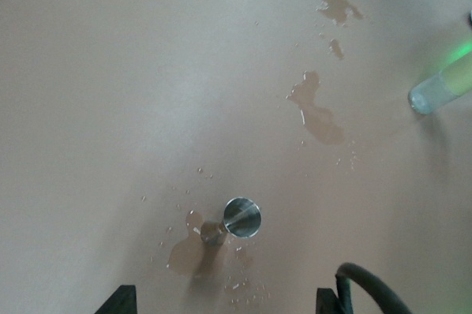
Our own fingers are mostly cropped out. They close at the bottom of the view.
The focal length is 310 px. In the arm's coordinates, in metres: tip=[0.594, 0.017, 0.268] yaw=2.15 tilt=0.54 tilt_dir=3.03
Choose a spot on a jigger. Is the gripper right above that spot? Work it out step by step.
Jigger: pixel (240, 222)
Going straight down, the gripper lands at: (165, 295)
Error right in the picture ≈ 0.073 m
Error up in the picture ≈ 0.085 m
Picture right, in the arm's axes = (cos(yaw), sin(yaw)) = (cos(2.15), sin(2.15)) = (-0.547, 0.837)
Picture up, in the arm's axes = (-sin(yaw), cos(yaw)) = (-0.837, -0.547)
Move = error right × picture right + error up × picture up = 0.073 × (-0.547, 0.837) + 0.085 × (-0.837, -0.547) = (-0.111, 0.015) m
Goal = tip + move = (0.594, 0.017) + (-0.111, 0.015) = (0.483, 0.032) m
Length of the move = √((-0.111)² + 0.015²) = 0.112 m
Lined up (within 0.02 m)? 0.112 ≥ 0.02, so no
